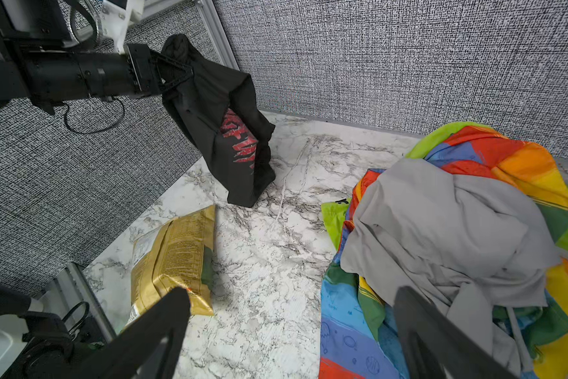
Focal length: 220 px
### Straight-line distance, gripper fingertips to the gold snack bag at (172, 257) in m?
0.406 metres

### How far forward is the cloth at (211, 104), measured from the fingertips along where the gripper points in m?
0.357 metres

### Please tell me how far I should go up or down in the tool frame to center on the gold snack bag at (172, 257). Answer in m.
Down by 0.230 metres

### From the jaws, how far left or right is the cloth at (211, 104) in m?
Left by 0.145 metres

